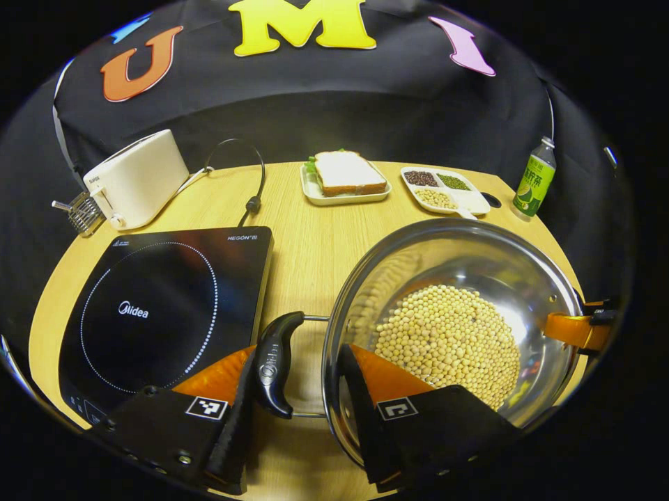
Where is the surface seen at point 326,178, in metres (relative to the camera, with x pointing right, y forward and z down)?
(-0.010, 0.328, -0.127)

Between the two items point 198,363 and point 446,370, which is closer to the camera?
point 198,363

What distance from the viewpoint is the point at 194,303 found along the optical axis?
157 millimetres

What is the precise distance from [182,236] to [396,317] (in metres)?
0.254

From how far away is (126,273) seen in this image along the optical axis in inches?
6.71

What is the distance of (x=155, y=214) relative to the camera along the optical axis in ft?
1.026

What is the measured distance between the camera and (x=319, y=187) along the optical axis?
36.5 centimetres

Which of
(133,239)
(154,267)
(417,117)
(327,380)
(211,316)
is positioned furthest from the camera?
(417,117)

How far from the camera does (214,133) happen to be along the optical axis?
429 millimetres

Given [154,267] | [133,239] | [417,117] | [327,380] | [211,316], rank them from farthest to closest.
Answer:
[417,117]
[133,239]
[154,267]
[211,316]
[327,380]

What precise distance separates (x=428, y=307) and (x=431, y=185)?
10.27 inches

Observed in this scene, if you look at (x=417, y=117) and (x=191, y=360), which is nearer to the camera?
(x=191, y=360)

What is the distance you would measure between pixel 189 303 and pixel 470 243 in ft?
0.906

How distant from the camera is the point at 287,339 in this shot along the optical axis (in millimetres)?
128

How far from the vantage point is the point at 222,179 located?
1.370ft

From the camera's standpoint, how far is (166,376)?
0.106 metres

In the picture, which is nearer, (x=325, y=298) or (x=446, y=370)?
(x=446, y=370)

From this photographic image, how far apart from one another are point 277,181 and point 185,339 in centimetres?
35.1

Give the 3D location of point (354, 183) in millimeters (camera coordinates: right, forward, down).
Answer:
(32, 323, -115)

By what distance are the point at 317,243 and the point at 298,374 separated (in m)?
0.176

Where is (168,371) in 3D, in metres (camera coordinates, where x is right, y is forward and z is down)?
(-0.123, 0.109, 0.106)

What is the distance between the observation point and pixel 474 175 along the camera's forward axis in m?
0.439

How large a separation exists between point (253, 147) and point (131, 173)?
0.317m
